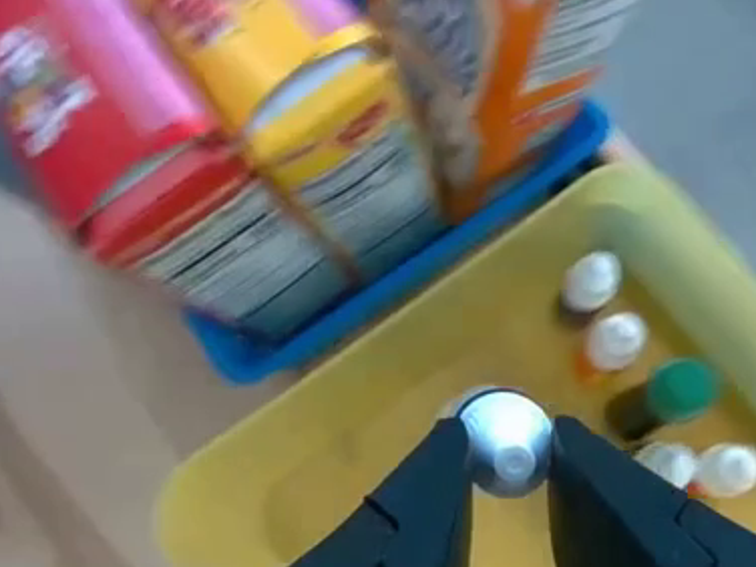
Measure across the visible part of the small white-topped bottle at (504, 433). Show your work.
Actual size ≈ 1.8 cm
Edges: (483, 388), (531, 490)
Size in the image = √((531 − 483)² + (490 − 388)²) = 113 px
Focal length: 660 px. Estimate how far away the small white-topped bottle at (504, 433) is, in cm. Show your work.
Depth = focal length × actual size / size in the image = 660 × 1.8 / 113 = 10.5 cm
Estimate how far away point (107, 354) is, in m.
0.25
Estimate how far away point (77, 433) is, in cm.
24.5
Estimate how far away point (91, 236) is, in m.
0.14
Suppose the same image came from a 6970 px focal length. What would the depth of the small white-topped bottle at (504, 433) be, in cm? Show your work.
Depth = focal length × actual size / size in the image = 6970 × 1.8 / 113 = 111.0 cm
